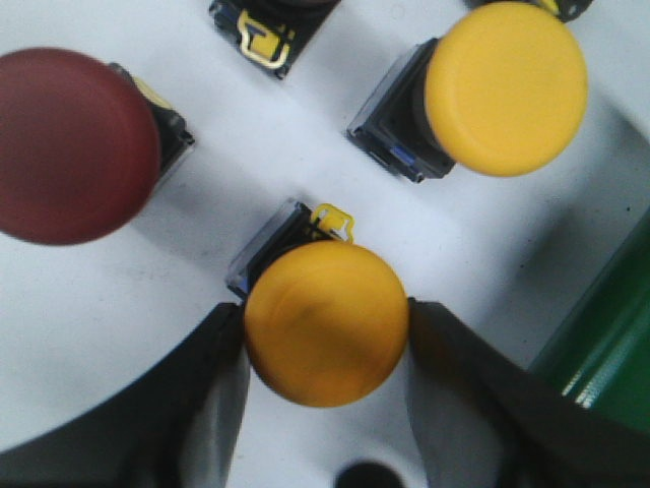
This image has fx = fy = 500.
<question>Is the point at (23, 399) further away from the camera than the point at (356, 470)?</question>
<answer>no</answer>
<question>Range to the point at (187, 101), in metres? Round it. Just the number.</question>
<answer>0.17</answer>
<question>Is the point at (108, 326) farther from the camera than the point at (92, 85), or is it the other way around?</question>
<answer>point at (108, 326)</answer>
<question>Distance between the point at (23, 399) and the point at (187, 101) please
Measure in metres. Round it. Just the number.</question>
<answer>0.12</answer>
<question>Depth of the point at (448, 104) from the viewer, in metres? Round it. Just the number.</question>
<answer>0.11</answer>
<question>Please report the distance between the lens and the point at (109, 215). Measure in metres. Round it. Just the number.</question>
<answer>0.10</answer>
